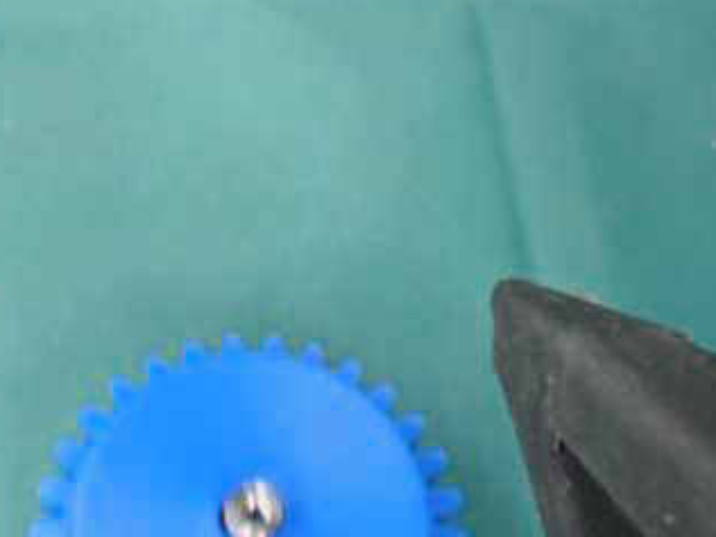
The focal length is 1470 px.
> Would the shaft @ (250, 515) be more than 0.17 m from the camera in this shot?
Yes.
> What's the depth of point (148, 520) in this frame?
~29.1 cm.
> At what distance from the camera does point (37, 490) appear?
~33.1 cm.
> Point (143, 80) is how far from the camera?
~38.0 cm.
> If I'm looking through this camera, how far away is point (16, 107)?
~37.3 cm.
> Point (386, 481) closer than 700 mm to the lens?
Yes.
